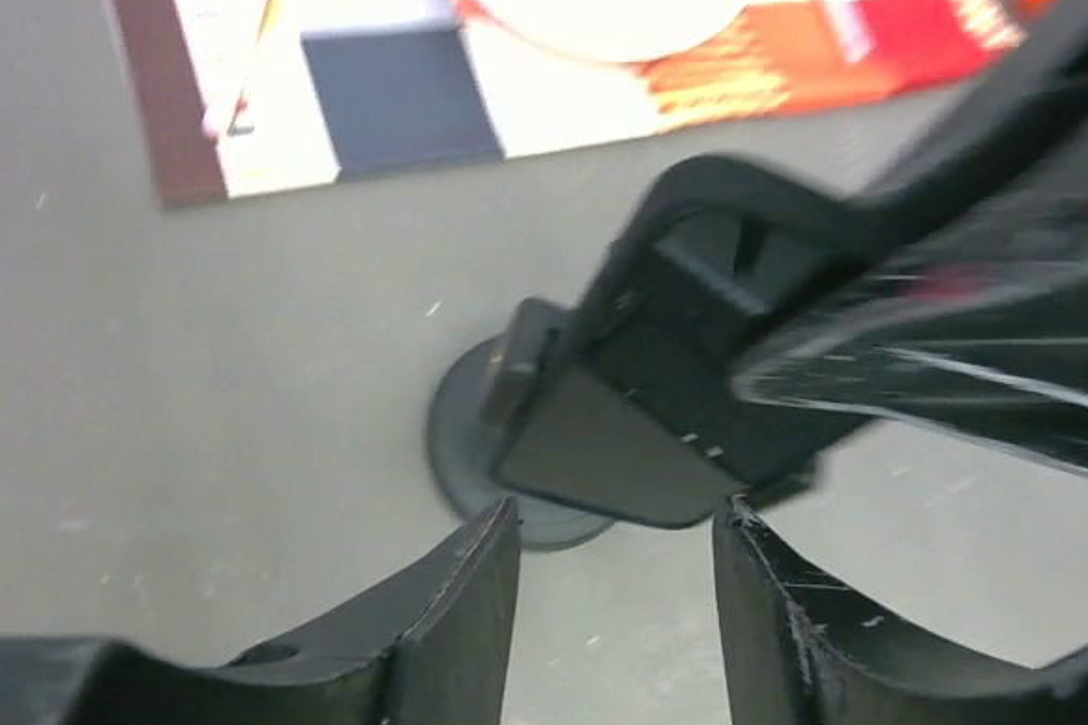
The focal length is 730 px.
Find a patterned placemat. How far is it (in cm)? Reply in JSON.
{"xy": [377, 70], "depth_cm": 39.6}
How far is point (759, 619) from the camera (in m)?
0.100
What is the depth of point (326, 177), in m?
0.373
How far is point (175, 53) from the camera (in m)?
0.367
